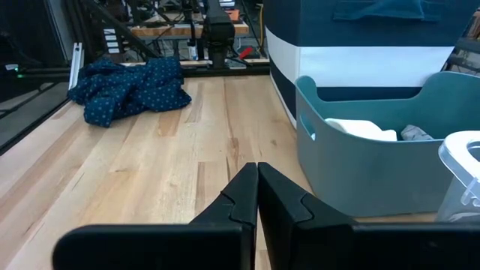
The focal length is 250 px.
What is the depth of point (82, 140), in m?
0.427
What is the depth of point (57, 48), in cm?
73.1
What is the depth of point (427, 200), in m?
0.259
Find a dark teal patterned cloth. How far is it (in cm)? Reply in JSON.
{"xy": [128, 85], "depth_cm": 48.2}
